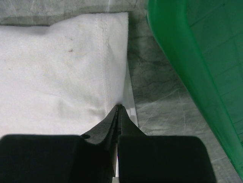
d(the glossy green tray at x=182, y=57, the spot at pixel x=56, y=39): 7.7 cm
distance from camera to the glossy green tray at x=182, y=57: 5.8 cm
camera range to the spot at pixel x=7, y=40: 9.5 cm
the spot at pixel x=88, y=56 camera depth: 10.2 cm
